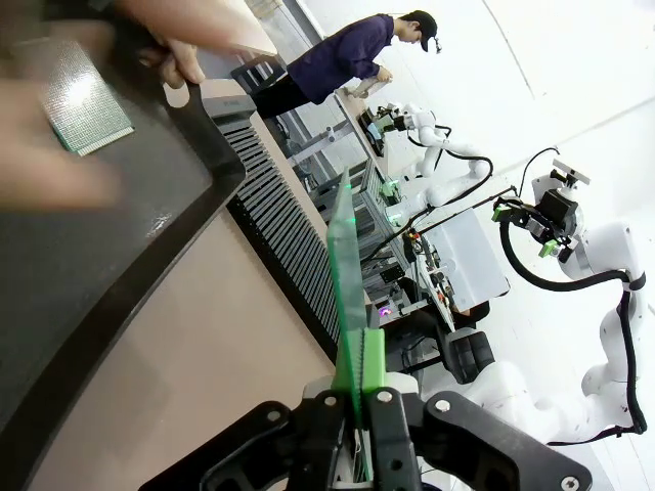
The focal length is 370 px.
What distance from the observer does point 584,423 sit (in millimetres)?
639

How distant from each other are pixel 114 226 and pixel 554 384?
4.375 meters

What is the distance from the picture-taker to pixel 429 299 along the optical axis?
257.0 cm

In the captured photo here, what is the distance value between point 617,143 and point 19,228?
5.089m

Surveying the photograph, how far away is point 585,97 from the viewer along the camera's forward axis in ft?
10.777

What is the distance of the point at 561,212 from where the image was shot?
525 millimetres

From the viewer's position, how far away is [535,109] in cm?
350.9

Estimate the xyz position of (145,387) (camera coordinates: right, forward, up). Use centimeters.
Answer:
(-14.5, 25.8, -10.9)

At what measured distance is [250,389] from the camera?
0.370 m

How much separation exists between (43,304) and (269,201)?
0.390 metres

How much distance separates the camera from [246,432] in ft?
0.304

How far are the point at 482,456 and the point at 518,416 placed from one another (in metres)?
0.690

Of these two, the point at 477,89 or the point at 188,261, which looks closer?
the point at 188,261

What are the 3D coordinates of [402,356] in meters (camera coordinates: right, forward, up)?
(0.721, 3.421, -1.013)

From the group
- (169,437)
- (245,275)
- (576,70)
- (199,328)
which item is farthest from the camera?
(576,70)

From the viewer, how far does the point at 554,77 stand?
3287 mm

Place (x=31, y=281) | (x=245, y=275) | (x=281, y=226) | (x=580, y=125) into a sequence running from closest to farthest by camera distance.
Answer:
(x=31, y=281)
(x=245, y=275)
(x=281, y=226)
(x=580, y=125)

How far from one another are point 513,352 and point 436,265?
1961 millimetres

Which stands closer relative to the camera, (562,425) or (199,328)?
(199,328)

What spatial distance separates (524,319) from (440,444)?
419.4 centimetres

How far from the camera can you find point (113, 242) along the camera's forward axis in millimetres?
276

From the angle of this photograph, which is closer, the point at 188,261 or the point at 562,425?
the point at 188,261

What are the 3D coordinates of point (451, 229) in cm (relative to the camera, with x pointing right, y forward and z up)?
(86.5, 248.8, 14.8)
